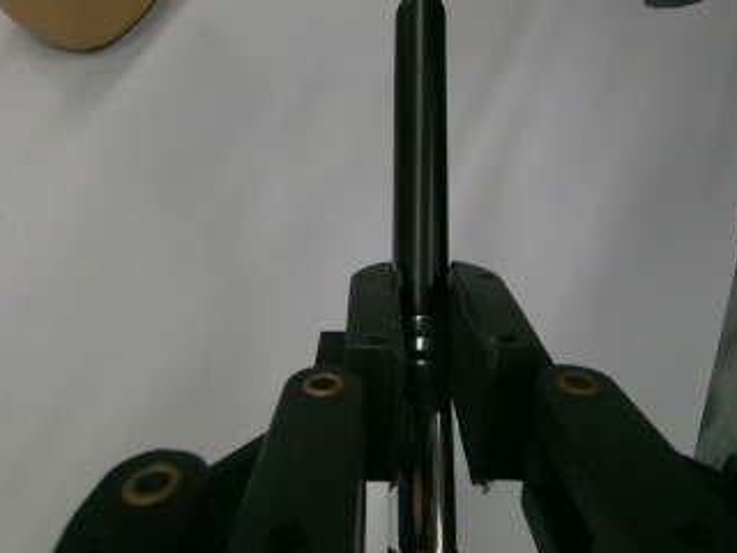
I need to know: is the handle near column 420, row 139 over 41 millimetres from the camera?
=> yes
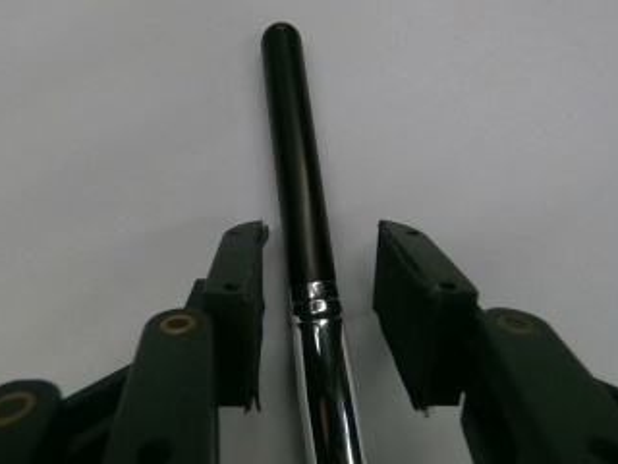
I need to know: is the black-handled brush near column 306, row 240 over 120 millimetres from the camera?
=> no
